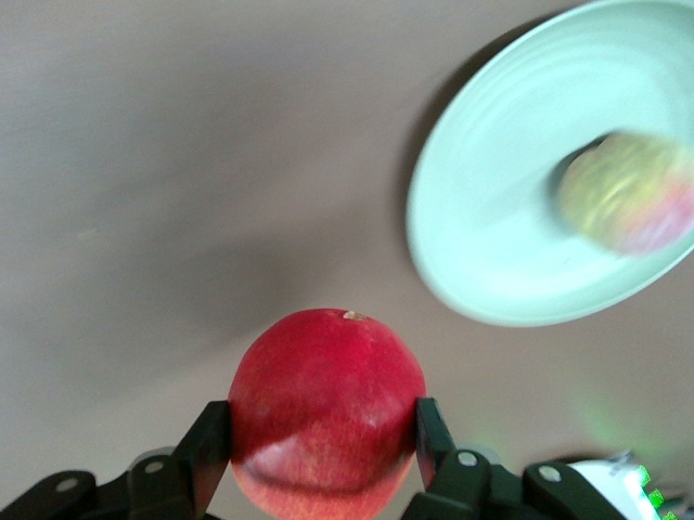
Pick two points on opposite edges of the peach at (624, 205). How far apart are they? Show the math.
Physical span ≈ 7.7 cm
Opposite edges: (624, 132), (624, 255)
Apparent span = 255 - 132 = 123 px
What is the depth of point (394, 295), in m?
0.341
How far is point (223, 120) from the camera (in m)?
0.251
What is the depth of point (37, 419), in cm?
38.9
